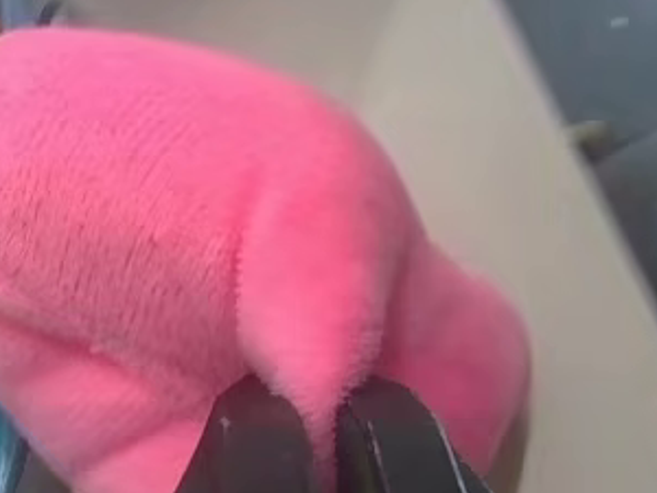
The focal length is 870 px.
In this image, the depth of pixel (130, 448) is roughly 9.6 cm.
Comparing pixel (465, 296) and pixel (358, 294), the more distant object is pixel (465, 296).
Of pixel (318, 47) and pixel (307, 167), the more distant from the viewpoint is pixel (318, 47).
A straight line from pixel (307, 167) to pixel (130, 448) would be 3.8 cm long.
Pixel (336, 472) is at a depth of 7.6 cm.
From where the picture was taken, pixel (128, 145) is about 9.6 cm away.
